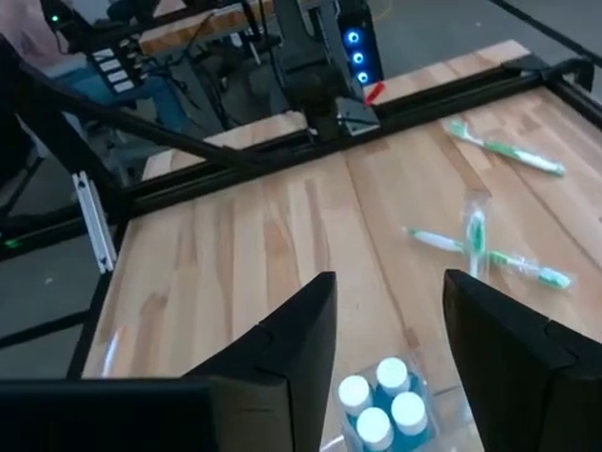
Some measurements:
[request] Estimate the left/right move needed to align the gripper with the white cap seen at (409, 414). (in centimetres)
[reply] Right: 2 cm
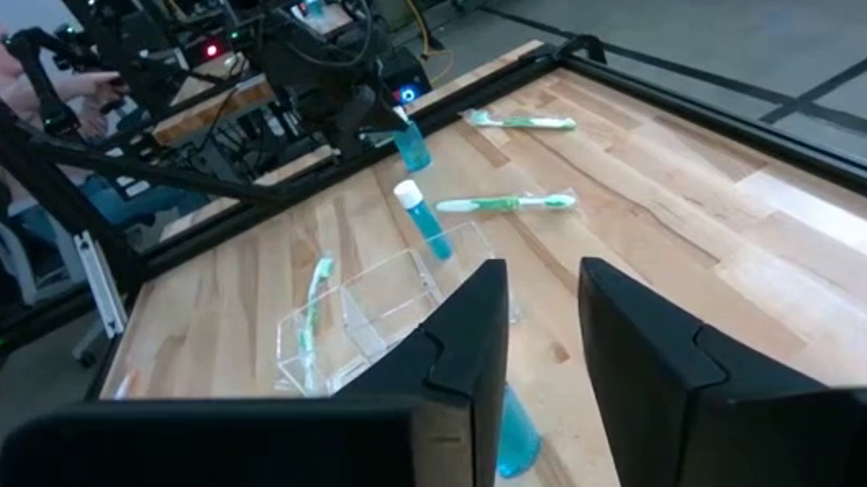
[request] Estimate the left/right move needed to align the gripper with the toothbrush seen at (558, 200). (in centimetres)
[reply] Right: 5 cm
